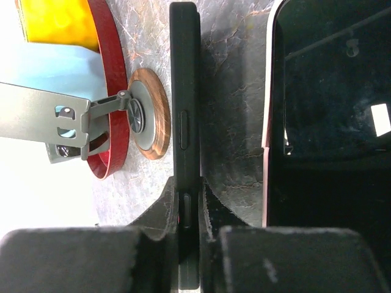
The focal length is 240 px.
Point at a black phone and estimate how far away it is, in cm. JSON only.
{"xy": [185, 122], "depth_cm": 10.5}
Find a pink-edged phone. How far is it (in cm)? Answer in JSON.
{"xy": [330, 122], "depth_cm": 8.9}
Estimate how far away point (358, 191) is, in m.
0.085
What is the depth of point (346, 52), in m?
0.080
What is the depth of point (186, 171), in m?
0.110
